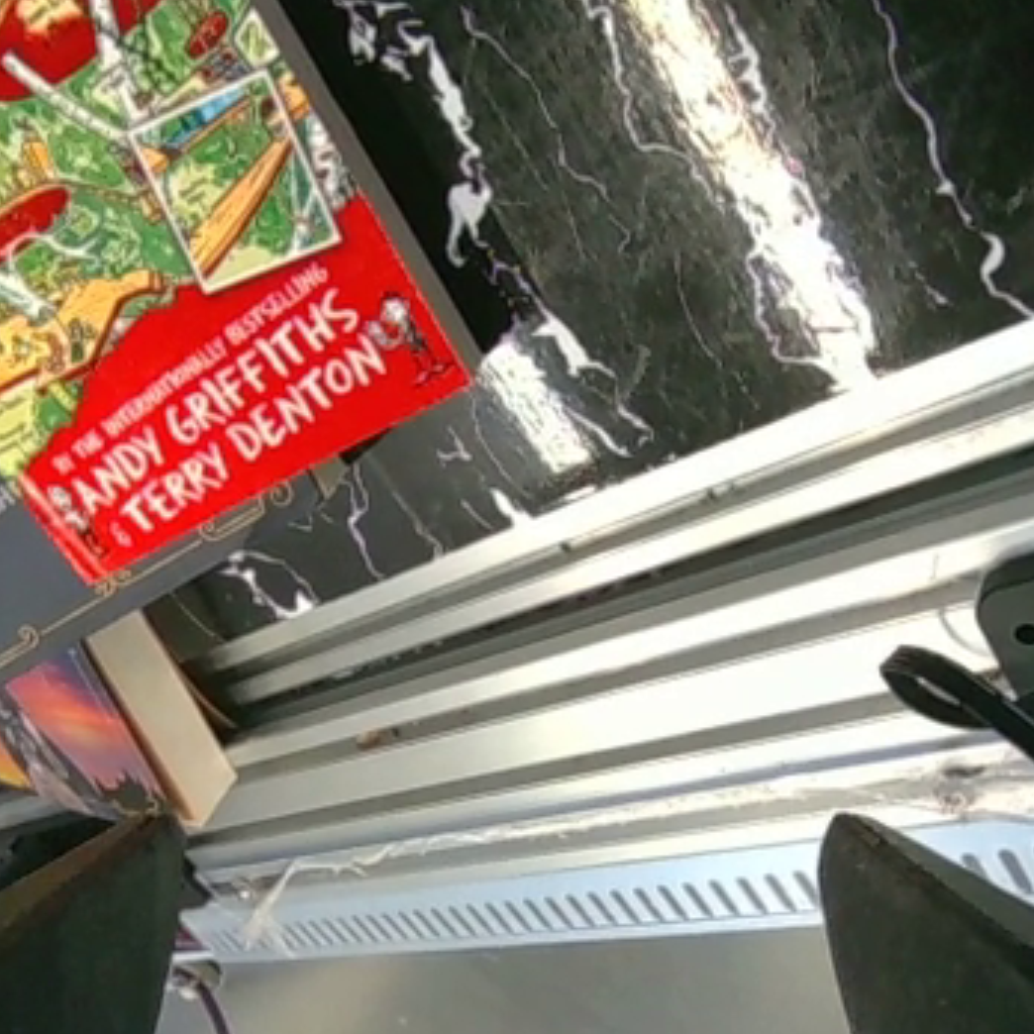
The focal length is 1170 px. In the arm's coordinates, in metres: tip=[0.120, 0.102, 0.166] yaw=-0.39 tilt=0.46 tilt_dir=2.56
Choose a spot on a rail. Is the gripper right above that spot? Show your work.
Rail: pixel (797, 681)
Spot straight below the gripper: (825, 307)
Error right in the picture ≈ 0.012 m, after correcting for the viewing angle (in raw pixels, the point is left of the landing spot)
Error up in the picture ≈ -0.110 m
Picture right, in the arm's axes = (cos(yaw), sin(yaw)) = (cos(-0.39), sin(-0.39)) = (0.925, -0.380)
Picture up, in the arm's axes = (-sin(yaw), cos(yaw)) = (0.380, 0.925)
Move = error right × picture right + error up × picture up = 0.012 × (0.925, -0.380) + (-0.110) × (0.380, 0.925) = (-0.031, -0.106) m
New position = tip + move = (0.120, 0.102) + (-0.031, -0.106) = (0.089, -0.004) m
Distance to move = √((-0.031)² + (-0.106)²) = 0.110 m
Lined up (within 0.02 m)? 0.110 ≥ 0.02, so no
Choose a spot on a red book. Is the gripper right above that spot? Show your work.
Red book: pixel (87, 233)
Spot straight below the gripper: (825, 307)
Error right in the picture ≈ -0.166 m
Error up in the picture ≈ 0.003 m
Picture right, in the arm's axes = (cos(yaw), sin(yaw)) = (cos(-0.39), sin(-0.39)) = (0.925, -0.380)
Picture up, in the arm's axes = (-sin(yaw), cos(yaw)) = (0.380, 0.925)
Move = error right × picture right + error up × picture up = -0.166 × (0.925, -0.380) + 0.003 × (0.380, 0.925) = (-0.152, 0.066) m
New position = tip + move = (0.120, 0.102) + (-0.152, 0.066) = (-0.032, 0.168) m
Distance to move = √((-0.152)² + 0.066²) = 0.166 m
Lined up (within 0.02 m)? 0.166 ≥ 0.02, so no
